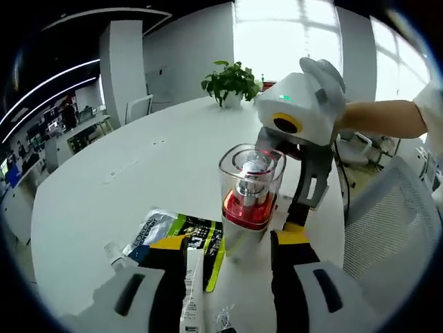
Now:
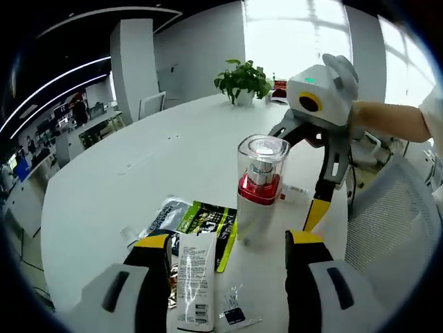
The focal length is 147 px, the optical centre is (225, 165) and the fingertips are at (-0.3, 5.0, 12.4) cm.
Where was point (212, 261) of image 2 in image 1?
[199, 280]
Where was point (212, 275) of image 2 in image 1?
[200, 295]
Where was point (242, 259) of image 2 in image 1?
[233, 277]
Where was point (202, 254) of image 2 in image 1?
[188, 274]
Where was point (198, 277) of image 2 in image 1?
[185, 298]
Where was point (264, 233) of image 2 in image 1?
[254, 253]
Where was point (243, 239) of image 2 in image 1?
[232, 257]
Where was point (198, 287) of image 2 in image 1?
[186, 309]
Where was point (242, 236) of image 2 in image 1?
[231, 253]
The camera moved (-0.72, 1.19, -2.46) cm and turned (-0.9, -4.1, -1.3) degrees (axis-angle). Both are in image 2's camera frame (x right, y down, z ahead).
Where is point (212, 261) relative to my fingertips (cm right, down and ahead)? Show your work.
Match in image 1: (199, 280)
Lens distortion: too large to triangulate
Depth ≈ 16.6 cm
Right of the camera ≈ -1.7 cm
Down from the camera ≈ 12.7 cm
Offset = (right, down, depth) − fingertips = (-1.7, 12.7, 16.6) − (-0.3, 5.0, 12.4) = (-1.4, 7.7, 4.2) cm
Between the fingers? no
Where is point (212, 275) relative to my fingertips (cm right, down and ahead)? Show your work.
Match in image 1: (200, 295)
Lens distortion: too large to triangulate
Depth ≈ 14.9 cm
Right of the camera ≈ -1.6 cm
Down from the camera ≈ 13.9 cm
Offset = (right, down, depth) − fingertips = (-1.6, 13.9, 14.9) − (-0.3, 5.0, 12.4) = (-1.3, 8.9, 2.5) cm
Between the fingers? no
